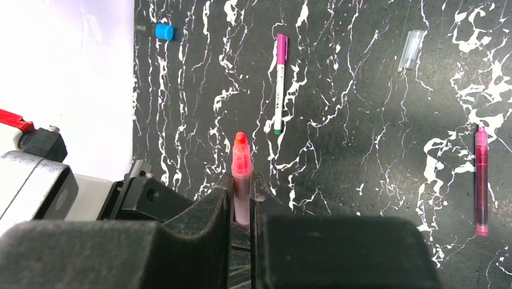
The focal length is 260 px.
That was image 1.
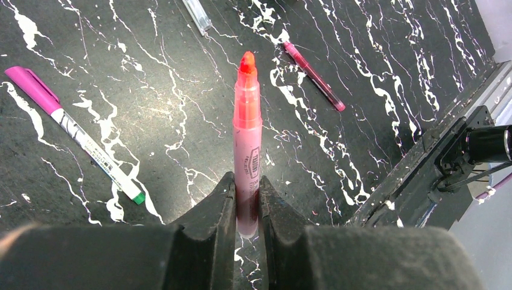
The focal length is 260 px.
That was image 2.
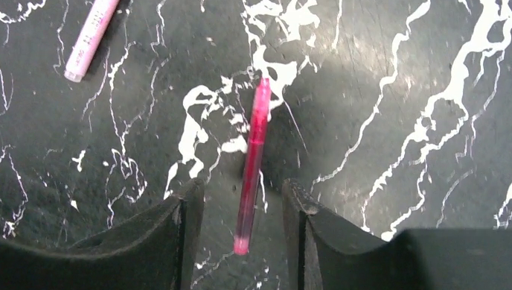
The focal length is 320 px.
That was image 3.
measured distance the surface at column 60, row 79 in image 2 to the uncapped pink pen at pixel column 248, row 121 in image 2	21 cm
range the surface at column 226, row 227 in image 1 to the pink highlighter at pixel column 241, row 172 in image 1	5 cm
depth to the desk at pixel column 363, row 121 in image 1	33 cm
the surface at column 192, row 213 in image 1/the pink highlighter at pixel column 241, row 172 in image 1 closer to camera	the surface at column 192, row 213 in image 1
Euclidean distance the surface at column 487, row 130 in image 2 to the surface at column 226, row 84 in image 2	45 cm
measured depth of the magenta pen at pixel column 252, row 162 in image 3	20 cm
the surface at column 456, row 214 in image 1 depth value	29 cm
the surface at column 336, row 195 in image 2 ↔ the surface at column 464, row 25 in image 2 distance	47 cm
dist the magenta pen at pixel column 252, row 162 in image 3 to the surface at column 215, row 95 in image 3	5 cm
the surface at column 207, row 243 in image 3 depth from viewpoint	22 cm
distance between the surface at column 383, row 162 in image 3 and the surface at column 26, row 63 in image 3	24 cm
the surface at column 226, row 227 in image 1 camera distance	9 cm
